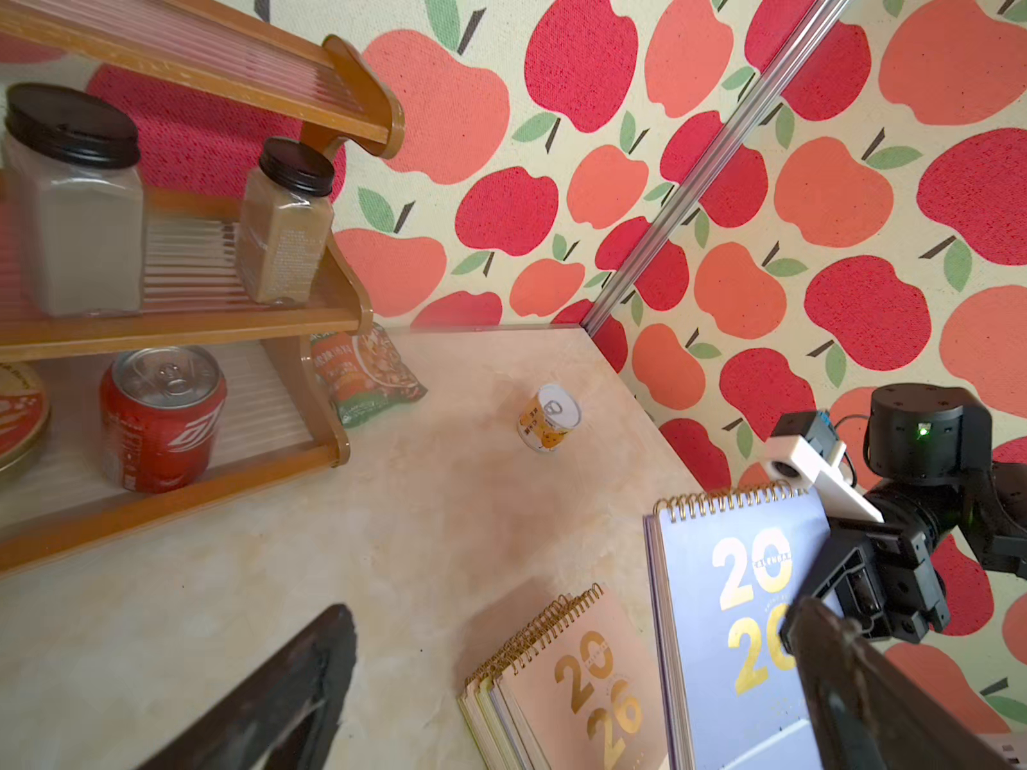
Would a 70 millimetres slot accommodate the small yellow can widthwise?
Nope
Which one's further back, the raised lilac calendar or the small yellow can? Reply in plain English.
It's the small yellow can.
